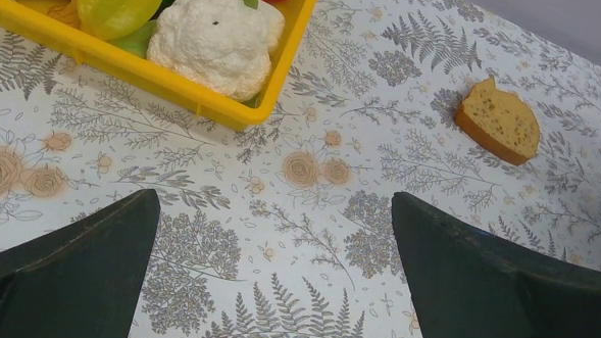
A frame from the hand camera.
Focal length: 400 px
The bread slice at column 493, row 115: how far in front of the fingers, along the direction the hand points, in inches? 10.7 inches or so.
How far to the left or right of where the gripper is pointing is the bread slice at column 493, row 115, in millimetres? Should be 267 millimetres right.
